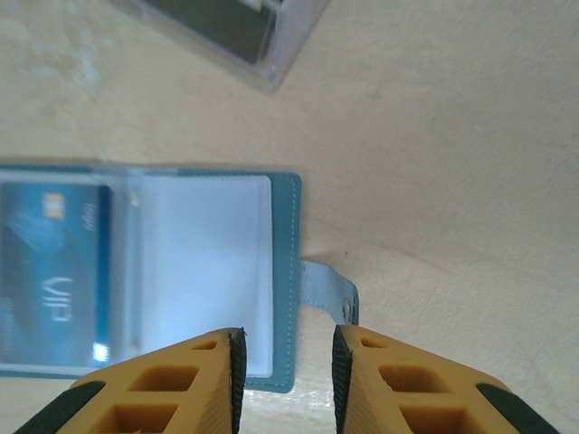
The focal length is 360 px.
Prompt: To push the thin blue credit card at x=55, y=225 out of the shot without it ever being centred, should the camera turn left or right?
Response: right

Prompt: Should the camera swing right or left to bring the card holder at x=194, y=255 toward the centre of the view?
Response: left

